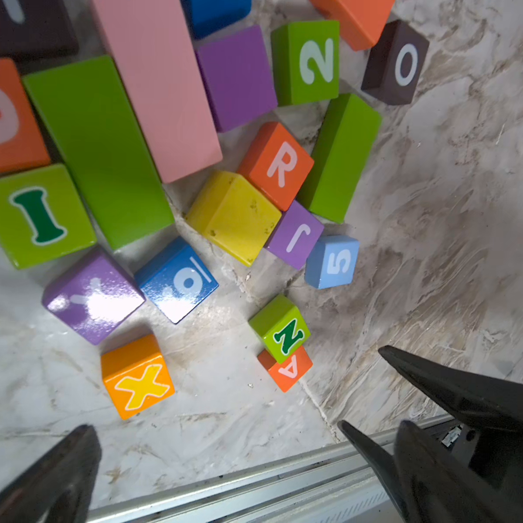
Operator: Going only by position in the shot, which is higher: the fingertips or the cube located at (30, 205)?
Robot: The cube located at (30, 205)
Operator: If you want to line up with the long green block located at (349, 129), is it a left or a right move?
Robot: Right
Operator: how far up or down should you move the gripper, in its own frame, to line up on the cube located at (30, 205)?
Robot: Up by 62 millimeters
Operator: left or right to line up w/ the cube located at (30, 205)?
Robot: Left
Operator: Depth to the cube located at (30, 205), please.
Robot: 99 millimeters
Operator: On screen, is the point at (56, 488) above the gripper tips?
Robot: No
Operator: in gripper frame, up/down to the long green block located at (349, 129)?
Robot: Up by 81 millimeters
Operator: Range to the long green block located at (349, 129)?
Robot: 158 millimeters
